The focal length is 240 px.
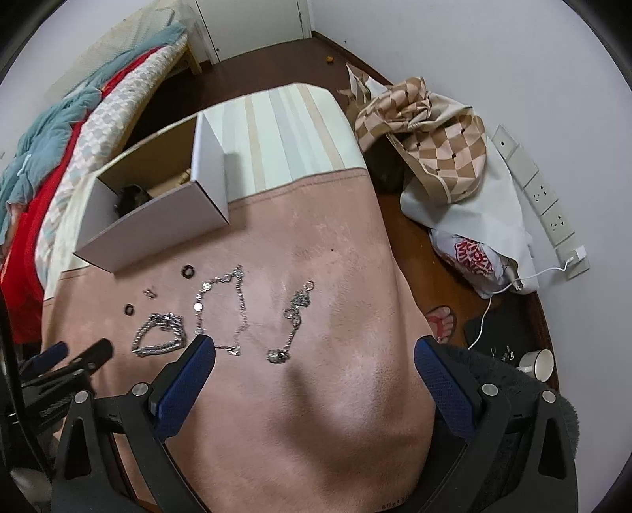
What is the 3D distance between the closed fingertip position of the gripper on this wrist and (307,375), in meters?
0.06

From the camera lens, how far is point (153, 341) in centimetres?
19.4

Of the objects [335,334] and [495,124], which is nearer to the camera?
[335,334]

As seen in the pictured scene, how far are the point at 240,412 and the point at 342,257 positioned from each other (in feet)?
0.51

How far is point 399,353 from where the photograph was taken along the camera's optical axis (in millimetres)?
175

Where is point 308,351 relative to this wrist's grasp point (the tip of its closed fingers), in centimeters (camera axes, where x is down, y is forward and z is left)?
(2.8, 5.1, 0.6)

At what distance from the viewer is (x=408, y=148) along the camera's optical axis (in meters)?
0.59

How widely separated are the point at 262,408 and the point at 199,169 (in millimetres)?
200

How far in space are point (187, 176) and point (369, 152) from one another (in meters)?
0.50

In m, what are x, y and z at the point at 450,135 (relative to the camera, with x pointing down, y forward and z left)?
(-0.349, 0.502, -0.359)

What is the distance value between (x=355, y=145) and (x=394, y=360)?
0.23m

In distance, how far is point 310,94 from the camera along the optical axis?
283 mm

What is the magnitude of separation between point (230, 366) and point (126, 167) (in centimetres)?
27.5

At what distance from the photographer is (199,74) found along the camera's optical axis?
1.41m

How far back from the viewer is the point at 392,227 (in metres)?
0.69

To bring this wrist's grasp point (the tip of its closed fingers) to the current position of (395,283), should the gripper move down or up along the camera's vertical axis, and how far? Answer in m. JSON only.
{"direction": "up", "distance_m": 0.023}

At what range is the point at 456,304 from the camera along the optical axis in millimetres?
589

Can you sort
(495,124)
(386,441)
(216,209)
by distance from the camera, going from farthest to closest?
1. (495,124)
2. (216,209)
3. (386,441)

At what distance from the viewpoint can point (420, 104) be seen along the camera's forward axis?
0.51 meters

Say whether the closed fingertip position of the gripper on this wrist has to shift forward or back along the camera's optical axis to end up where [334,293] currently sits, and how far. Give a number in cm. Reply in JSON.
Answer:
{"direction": "forward", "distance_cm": 6.5}

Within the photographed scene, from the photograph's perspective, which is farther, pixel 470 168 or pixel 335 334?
pixel 470 168

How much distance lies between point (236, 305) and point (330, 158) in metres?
0.18

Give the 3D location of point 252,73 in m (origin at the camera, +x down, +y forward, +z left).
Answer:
(-1.327, 1.232, 0.424)

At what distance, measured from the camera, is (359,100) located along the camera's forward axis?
25.21 inches

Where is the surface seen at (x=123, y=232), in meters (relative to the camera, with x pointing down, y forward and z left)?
(-0.033, 0.178, 0.183)

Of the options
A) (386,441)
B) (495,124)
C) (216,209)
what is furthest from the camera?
(495,124)
